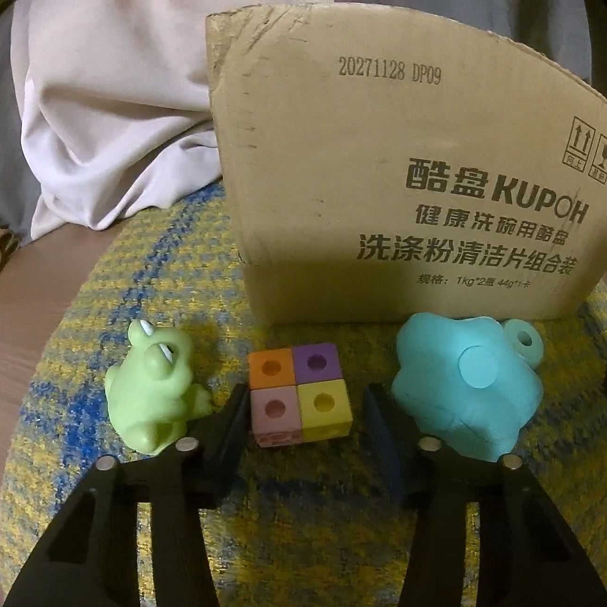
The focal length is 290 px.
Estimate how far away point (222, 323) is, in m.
0.165
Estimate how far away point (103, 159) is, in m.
0.229
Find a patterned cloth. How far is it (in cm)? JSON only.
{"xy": [309, 527], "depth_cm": 9.2}
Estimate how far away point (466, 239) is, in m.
0.108
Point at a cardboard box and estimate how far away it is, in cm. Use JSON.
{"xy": [408, 161], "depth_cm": 8.5}
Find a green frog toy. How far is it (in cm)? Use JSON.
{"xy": [153, 397], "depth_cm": 10.0}
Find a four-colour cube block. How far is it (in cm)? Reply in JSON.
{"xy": [276, 413], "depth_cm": 10.7}
